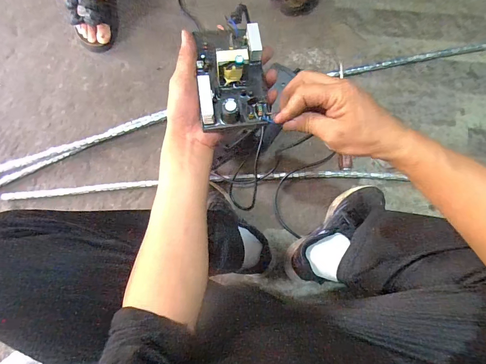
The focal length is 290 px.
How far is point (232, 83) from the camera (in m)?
0.316
